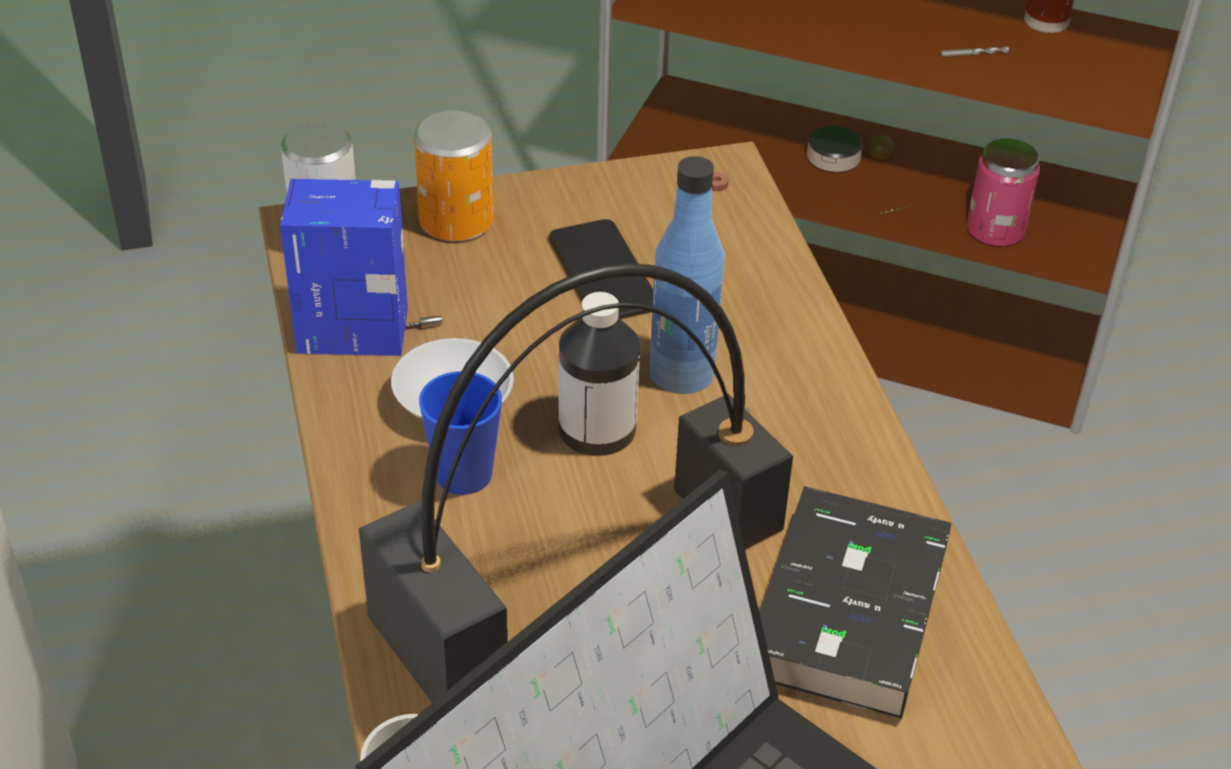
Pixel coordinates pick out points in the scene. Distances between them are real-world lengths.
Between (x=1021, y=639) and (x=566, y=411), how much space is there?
1191 mm

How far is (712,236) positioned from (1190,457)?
59.63 inches

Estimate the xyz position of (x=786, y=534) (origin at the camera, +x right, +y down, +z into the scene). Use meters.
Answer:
(0.142, 0.126, 1.506)

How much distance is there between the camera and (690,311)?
1.56 metres

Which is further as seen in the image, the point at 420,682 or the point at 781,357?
the point at 781,357

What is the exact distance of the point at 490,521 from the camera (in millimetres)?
1509

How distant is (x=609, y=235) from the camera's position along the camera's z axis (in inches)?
70.02

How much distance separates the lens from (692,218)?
1.51 m

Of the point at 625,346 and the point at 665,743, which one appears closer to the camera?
the point at 665,743

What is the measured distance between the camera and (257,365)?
2889 millimetres

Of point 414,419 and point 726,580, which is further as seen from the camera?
point 414,419

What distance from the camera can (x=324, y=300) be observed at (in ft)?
5.28

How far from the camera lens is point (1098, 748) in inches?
93.98

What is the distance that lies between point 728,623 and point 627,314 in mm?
466

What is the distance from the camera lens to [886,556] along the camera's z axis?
144.8 centimetres

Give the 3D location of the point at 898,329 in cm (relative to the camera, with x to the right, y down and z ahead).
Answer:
(46.8, -9.1, 298.1)

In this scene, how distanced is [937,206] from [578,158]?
79.6 cm
